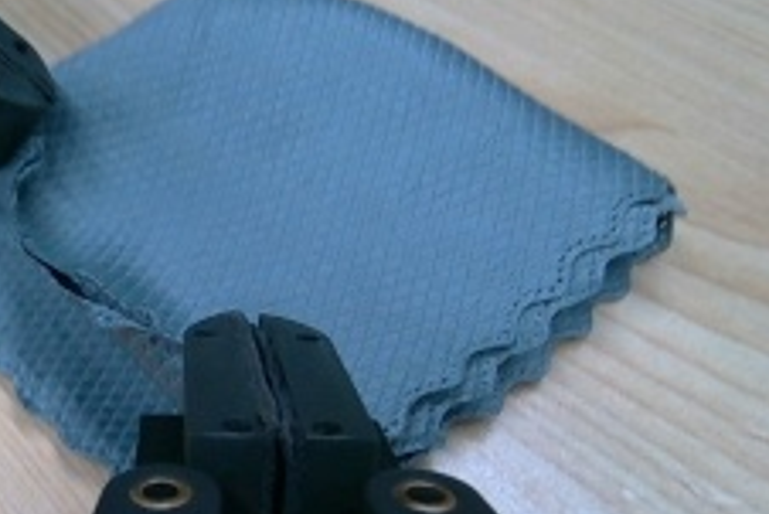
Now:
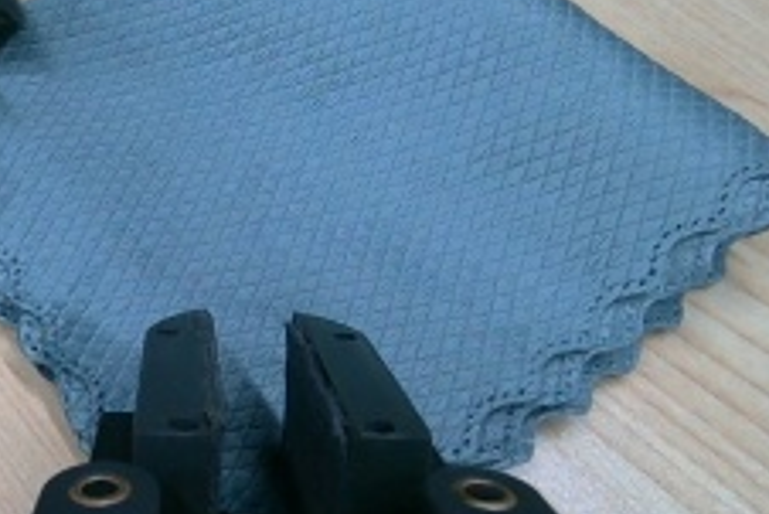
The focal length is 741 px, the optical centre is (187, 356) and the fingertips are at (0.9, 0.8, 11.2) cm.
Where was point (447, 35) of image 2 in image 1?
[379, 93]
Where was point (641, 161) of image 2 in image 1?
[544, 189]
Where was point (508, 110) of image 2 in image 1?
[432, 152]
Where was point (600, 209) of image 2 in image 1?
[513, 229]
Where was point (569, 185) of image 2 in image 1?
[486, 210]
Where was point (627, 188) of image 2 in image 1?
[534, 212]
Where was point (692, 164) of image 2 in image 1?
[586, 191]
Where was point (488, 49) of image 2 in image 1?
[413, 102]
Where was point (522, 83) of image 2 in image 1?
[443, 129]
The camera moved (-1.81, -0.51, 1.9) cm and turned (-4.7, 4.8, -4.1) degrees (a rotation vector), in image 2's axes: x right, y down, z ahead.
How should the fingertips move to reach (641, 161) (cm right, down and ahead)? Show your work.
Match in image 1: (544, 189)
Lens distortion: small
With the camera's turn undone = (544, 189) rotated by (4.7, -4.8, 4.1) degrees = (489, 155)
Parallax in x = 489 − 641 = -152 px
Pixels from centre = 489 − 187 = 302 px
Depth = (focal length × move right − pixels from centre × move ahead) / parallax = (741 × (-1.81) − 302 × 1.9) / (-152) = (-1341.21 − 573.8) / (-152) = -1915.01 / (-152) = 12.6 cm
Right of the camera = (x − centre x) × depth / focal length = (641 − 187) × 12.6 / 741 = 7.7 cm
Down from the camera = (y − centre y) × depth / focal length = (161 − 356) × 12.6 / 741 = -3.3 cm
From the fingertips = (right, down, depth) − fingertips = (7.7, -3.3, 12.6) − (0.9, 0.8, 11.2) = (6.8, -4.1, 1.4) cm
Would closing now pinch that exact spot? no
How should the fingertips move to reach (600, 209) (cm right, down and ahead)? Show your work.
Match in image 1: (513, 229)
Lens distortion: small
With the camera's turn undone = (513, 229) rotated by (4.7, -4.8, 4.1) degrees = (456, 192)
Parallax in x = 456 − 600 = -144 px
Pixels from centre = 456 − 187 = 269 px
Depth = (focal length × move right − pixels from centre × move ahead) / parallax = (741 × (-1.81) − 269 × 1.9) / (-144) = (-1341.21 − 511.1) / (-144) = -1852.31 / (-144) = 12.9 cm
Right of the camera = (x − centre x) × depth / focal length = (600 − 187) × 12.9 / 741 = 7.2 cm
Down from the camera = (y − centre y) × depth / focal length = (209 − 356) × 12.9 / 741 = -2.6 cm
From the fingertips = (right, down, depth) − fingertips = (7.2, -2.6, 12.9) − (0.9, 0.8, 11.2) = (6.3, -3.4, 1.7) cm
Would closing now pinch that exact spot? no
